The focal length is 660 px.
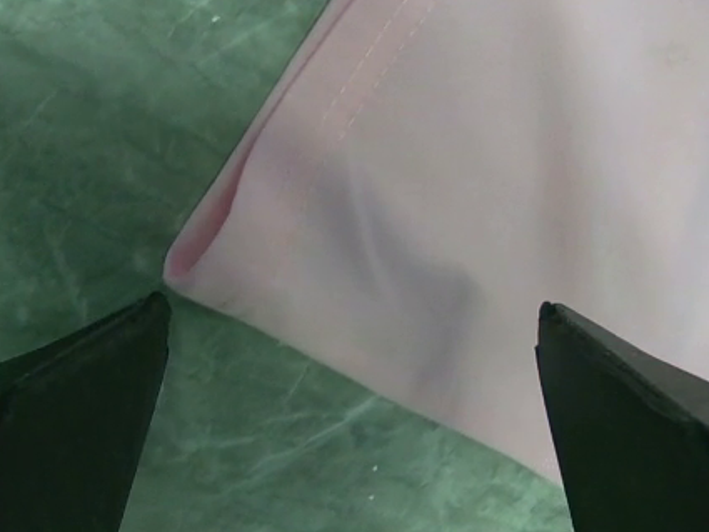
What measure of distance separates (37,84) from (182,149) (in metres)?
0.030

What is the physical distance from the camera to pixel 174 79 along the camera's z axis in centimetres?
13.5

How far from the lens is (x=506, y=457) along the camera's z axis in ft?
0.699

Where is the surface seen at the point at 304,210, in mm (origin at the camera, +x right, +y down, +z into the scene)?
(-12, -13, 156)

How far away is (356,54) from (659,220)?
0.112m

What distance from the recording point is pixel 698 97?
18.4 centimetres

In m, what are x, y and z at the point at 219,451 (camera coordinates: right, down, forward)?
(-0.035, 0.048, 0.174)

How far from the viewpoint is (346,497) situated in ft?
0.641

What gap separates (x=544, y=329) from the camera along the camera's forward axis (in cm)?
14.1

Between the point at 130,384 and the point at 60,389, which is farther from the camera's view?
the point at 130,384

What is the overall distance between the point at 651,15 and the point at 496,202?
0.065 meters

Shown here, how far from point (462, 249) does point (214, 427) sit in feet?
0.262

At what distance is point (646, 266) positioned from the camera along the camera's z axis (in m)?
0.202

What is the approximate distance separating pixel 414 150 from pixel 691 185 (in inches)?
3.79

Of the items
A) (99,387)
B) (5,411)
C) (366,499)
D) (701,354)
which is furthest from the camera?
(701,354)

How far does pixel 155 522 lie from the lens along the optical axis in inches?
6.90

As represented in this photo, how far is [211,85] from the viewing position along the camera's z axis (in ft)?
0.453

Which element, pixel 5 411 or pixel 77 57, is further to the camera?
pixel 77 57

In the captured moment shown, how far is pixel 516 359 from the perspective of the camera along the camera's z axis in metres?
0.198

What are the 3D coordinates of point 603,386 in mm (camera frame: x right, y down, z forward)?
(40, 19, 104)

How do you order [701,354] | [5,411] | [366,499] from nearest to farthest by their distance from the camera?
[5,411]
[366,499]
[701,354]

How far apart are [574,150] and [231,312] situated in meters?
0.101

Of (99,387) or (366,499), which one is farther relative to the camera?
(366,499)
